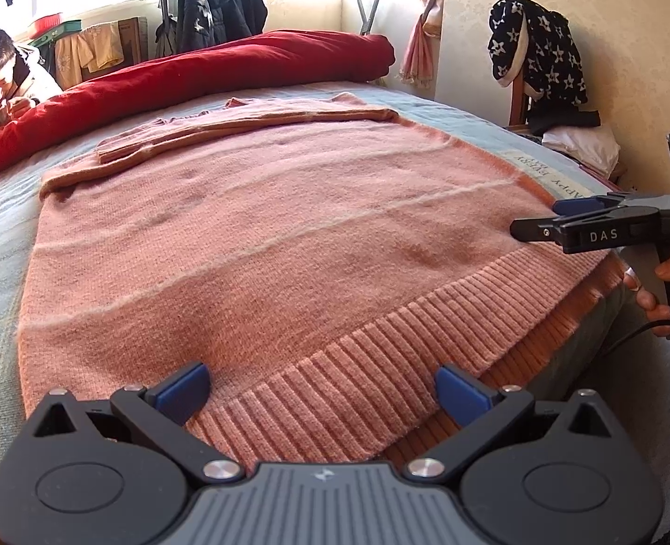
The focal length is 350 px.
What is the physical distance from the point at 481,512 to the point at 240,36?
2.118m

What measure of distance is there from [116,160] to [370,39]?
32.99 inches

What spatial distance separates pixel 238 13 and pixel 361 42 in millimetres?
1198

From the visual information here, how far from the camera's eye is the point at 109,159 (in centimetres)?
31.7

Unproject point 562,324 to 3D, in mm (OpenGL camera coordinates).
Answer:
(139, -30, -178)

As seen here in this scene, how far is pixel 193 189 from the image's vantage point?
0.264 meters

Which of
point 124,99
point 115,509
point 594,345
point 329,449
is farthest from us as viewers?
point 124,99

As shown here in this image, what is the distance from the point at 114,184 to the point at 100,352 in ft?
0.669

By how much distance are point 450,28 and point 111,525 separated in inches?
82.70

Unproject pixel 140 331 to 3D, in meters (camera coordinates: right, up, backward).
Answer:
(-0.093, -0.028, -0.147)

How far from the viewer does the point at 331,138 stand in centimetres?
36.1

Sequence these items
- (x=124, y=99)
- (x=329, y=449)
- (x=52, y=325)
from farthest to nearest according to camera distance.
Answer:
(x=124, y=99) → (x=52, y=325) → (x=329, y=449)

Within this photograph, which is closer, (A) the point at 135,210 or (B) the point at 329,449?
(B) the point at 329,449

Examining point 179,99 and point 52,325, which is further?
point 179,99

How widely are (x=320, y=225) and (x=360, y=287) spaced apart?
6.0cm

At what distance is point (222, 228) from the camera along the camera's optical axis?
21.6cm

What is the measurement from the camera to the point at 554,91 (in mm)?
965

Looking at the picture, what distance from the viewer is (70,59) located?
1.077 m

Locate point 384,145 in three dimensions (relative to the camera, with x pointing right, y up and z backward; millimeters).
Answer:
(54, 136, -355)

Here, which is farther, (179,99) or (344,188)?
(179,99)

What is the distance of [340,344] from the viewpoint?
150 millimetres

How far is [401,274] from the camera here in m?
0.190

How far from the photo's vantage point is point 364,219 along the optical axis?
22.7 centimetres
